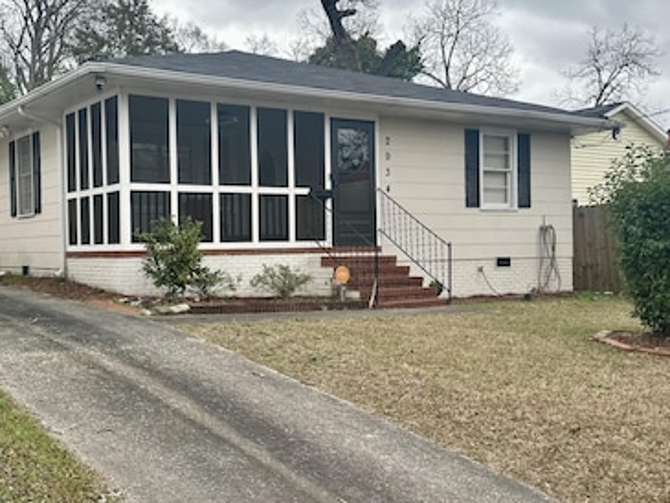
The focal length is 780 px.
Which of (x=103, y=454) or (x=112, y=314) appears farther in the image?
(x=112, y=314)

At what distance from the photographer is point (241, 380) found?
18.6ft

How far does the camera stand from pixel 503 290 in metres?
13.7

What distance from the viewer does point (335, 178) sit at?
11.7 m

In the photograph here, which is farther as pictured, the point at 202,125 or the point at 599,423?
the point at 202,125

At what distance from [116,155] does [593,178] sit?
19305 mm

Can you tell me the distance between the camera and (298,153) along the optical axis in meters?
11.3

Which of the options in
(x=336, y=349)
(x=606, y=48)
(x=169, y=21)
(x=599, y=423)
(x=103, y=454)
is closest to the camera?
(x=103, y=454)

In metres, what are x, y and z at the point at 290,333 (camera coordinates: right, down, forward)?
(-0.43, 0.78, 7.48)

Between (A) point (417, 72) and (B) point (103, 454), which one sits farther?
(A) point (417, 72)

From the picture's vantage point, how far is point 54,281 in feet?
36.8

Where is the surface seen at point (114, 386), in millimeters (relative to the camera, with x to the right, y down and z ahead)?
(-1507, 922, 5239)

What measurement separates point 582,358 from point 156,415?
4105mm

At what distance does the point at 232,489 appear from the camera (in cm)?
374

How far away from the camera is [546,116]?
13.4m

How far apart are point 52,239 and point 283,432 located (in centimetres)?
827

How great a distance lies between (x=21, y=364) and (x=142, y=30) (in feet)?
83.1

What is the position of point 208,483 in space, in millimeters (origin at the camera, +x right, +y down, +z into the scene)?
(-618, 1122, 3776)

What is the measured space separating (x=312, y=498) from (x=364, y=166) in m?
8.78

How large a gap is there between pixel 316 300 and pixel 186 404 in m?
5.66

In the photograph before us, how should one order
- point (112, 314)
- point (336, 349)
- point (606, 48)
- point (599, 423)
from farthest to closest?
point (606, 48) → point (112, 314) → point (336, 349) → point (599, 423)

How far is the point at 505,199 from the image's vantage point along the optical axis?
14.0 m

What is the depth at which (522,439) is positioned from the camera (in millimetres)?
4800
